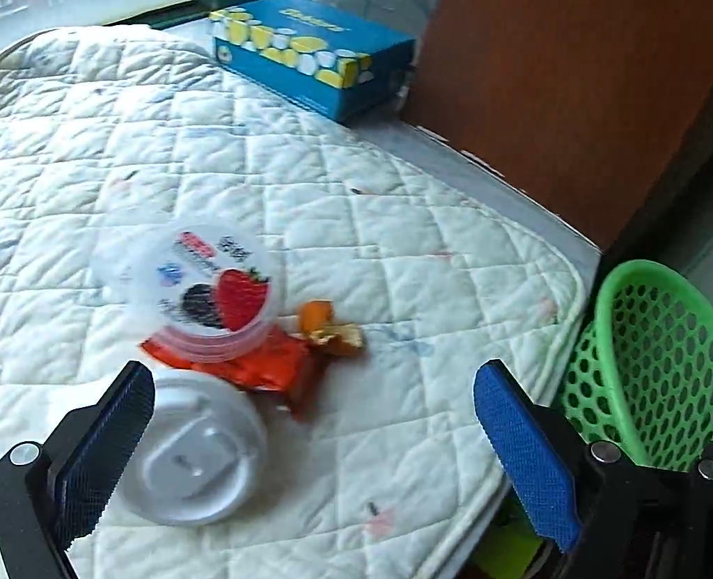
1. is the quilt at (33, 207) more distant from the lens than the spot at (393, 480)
yes
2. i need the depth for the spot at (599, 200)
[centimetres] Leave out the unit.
41.1
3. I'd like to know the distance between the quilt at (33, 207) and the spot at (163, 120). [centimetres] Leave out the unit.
17.7
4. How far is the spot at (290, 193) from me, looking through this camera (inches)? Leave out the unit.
14.8
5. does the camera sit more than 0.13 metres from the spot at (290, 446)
yes
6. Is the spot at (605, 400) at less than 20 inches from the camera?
yes
